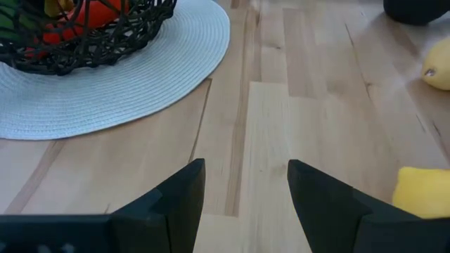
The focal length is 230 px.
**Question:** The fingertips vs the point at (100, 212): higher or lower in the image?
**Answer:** The fingertips are higher in the image.

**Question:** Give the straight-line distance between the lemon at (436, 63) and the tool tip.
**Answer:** 10.5 in.

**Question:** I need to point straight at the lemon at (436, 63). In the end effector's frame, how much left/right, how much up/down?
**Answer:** It's 8.4 in right and 1.5 in up.

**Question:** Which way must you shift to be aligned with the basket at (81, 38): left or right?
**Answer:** Hmm, left.

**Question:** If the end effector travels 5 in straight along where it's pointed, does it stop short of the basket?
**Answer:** yes

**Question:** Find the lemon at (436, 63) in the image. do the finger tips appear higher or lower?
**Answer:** In the image, the finger tips appear lower than the lemon at (436, 63).

